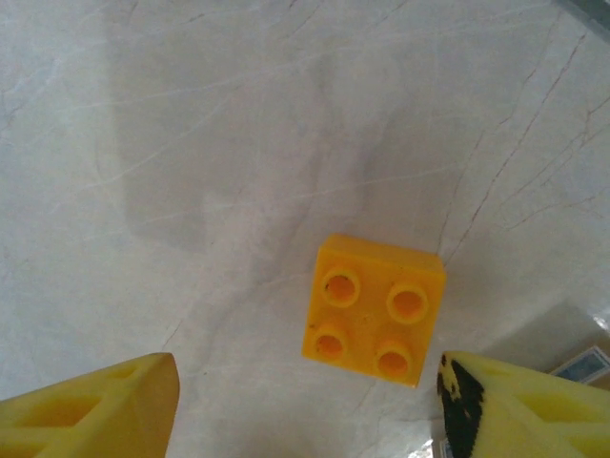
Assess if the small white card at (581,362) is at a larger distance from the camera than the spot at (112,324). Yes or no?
No
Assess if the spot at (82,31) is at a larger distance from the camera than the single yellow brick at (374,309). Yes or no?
Yes
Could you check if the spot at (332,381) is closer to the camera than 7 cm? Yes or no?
No
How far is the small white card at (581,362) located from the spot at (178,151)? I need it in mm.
132 mm
